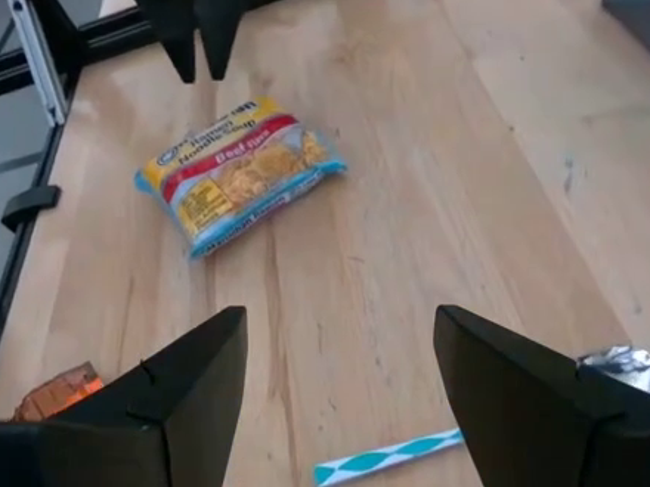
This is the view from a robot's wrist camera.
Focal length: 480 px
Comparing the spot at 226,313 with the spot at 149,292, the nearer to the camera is the spot at 226,313.
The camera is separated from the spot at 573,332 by 27.0 cm.
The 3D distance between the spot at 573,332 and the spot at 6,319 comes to 40.8 cm.
